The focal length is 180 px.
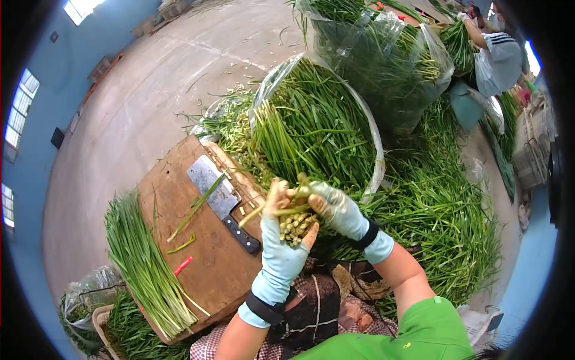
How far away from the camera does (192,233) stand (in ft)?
1.271

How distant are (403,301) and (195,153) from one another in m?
0.577

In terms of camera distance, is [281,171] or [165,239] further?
[281,171]

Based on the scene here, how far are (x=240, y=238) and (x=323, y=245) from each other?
0.311m

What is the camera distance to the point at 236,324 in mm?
218

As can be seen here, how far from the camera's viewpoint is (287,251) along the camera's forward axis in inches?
9.28

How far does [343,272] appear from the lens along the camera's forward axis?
1.517 feet

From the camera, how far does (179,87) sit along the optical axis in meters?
1.136

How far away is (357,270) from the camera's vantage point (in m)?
0.500

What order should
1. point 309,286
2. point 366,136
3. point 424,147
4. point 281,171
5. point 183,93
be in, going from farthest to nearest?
point 183,93 > point 424,147 > point 366,136 > point 281,171 > point 309,286

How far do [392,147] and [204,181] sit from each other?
2.583ft

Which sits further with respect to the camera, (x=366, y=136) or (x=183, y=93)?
(x=183, y=93)

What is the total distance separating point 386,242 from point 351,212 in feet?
0.309

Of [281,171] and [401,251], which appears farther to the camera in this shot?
[281,171]

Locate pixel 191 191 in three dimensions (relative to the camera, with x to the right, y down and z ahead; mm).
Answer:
(-228, 24, 422)

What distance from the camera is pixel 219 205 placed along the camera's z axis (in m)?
0.392

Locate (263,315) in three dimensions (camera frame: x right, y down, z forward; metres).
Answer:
(-0.029, 0.196, 0.218)

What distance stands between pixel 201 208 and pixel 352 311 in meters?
0.426

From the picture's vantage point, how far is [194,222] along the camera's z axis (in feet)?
1.297

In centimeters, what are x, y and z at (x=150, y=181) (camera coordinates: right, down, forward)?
(-40.1, -0.1, 45.4)

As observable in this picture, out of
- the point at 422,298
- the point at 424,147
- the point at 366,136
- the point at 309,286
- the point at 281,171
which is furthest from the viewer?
the point at 424,147

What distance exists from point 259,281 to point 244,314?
62mm

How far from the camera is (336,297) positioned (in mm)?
303
